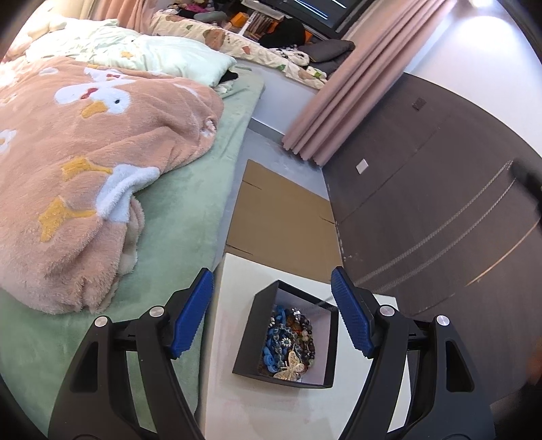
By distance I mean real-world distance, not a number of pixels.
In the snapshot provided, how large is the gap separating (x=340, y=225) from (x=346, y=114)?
87.3 cm

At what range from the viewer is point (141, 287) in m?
0.200

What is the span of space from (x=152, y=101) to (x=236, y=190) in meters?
0.808

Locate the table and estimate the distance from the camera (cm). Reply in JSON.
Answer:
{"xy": [237, 338], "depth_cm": 22.2}

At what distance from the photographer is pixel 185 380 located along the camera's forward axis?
0.162 meters

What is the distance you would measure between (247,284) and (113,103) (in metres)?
0.359

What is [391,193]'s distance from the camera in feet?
3.338

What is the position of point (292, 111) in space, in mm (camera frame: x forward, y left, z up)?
(1513, -169, 846)

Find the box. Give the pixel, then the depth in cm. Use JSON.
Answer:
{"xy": [249, 325], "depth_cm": 23.0}

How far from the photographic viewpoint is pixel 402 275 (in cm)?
78.0

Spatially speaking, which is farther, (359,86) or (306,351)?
(359,86)

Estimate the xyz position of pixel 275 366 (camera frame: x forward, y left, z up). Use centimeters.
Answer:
(19.7, -0.5, -17.4)

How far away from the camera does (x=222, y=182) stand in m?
0.403

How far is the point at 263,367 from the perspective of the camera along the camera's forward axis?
7.75 inches

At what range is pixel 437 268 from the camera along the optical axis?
627mm

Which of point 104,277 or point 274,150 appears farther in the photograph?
point 274,150

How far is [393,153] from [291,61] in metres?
1.039

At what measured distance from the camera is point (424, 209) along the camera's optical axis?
0.786m

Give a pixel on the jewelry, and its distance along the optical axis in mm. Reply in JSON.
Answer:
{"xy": [288, 338], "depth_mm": 234}

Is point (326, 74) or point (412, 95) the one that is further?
point (326, 74)

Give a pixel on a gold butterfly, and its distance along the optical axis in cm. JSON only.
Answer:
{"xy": [291, 367], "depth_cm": 19.5}
